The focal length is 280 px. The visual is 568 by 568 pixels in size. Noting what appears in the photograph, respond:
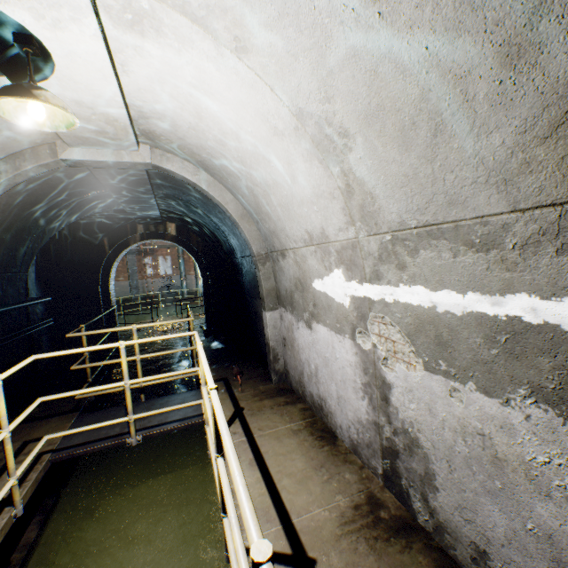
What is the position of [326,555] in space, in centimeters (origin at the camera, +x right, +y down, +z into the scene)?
(30, 193, 202)

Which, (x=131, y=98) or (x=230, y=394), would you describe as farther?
(x=230, y=394)

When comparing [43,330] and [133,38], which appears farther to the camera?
[43,330]

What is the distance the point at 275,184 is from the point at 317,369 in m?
2.32

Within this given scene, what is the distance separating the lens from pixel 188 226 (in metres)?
10.0

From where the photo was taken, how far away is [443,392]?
6.07ft

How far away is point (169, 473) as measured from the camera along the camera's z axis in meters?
4.32

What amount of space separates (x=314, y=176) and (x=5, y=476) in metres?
4.51

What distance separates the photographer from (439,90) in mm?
1280

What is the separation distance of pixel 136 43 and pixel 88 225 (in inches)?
333

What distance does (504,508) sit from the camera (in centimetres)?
156

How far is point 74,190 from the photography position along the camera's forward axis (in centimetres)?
536

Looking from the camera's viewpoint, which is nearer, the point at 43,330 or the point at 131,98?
the point at 131,98

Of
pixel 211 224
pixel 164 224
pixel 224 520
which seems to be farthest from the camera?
pixel 164 224

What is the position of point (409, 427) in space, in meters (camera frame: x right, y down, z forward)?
(0.97, 1.10, 2.19)

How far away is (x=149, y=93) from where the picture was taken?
2.76m

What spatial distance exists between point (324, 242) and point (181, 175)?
2.61 metres

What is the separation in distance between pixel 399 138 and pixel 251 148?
1.75 m

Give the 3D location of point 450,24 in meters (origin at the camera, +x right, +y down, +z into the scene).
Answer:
(0.65, -1.01, 1.10)

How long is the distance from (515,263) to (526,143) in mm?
513

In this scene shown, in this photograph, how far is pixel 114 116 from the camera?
3012mm

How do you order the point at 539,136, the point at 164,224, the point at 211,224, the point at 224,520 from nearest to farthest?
1. the point at 539,136
2. the point at 224,520
3. the point at 211,224
4. the point at 164,224

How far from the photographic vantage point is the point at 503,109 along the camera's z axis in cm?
113
